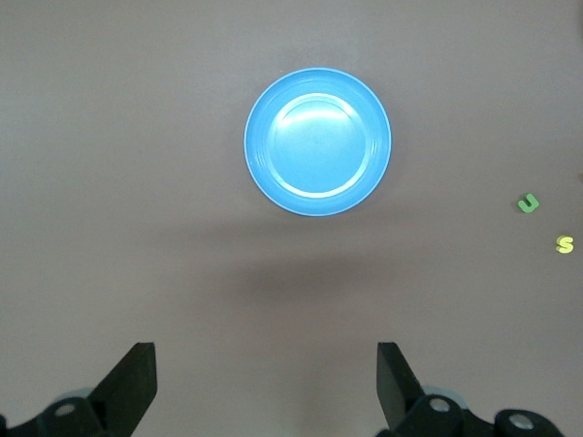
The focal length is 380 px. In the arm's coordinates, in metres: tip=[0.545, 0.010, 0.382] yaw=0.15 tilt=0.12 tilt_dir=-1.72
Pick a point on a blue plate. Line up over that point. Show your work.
Blue plate: at (317, 131)
Going straight down, the gripper lands at: (293, 198)
Gap right in the picture ≈ 0.035 m
Gap up in the picture ≈ 0.092 m
Picture right, in the arm's axes = (cos(yaw), sin(yaw)) = (cos(0.15), sin(0.15)) = (0.989, 0.149)
Picture up, in the arm's axes = (-sin(yaw), cos(yaw)) = (-0.149, 0.989)
Move = gap right × picture right + gap up × picture up = 0.035 × (0.989, 0.149) + 0.092 × (-0.149, 0.989) = (0.021, 0.096) m
New position = tip + move = (0.545, 0.010) + (0.021, 0.096) = (0.566, 0.106) m
Length of the move = √(0.021² + 0.096²) = 0.098 m
Lined up already (within 0.02 m)? 0.098 ≥ 0.02, so no
